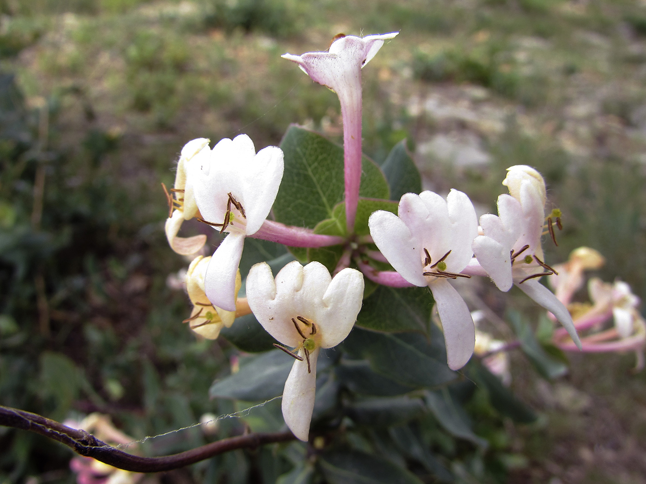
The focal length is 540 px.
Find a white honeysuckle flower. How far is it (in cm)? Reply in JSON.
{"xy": [303, 324], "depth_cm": 7.8}
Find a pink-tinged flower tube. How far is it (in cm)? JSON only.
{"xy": [348, 92], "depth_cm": 8.9}
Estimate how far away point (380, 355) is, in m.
0.102
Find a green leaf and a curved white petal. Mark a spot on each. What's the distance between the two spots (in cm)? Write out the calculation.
Green leaf: pixel (263, 376), depth ≈ 11.4 cm
Curved white petal: pixel (300, 395), depth ≈ 7.6 cm
Offset across the image ≈ 1.2 cm
Depth offset = 11.4 − 7.6 = 3.8 cm
Total distance = √(offset across the image² + depth offset²) = √(1.2² + 3.8²) = 4.0 cm
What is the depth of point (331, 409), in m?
0.117
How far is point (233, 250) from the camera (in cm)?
7.8
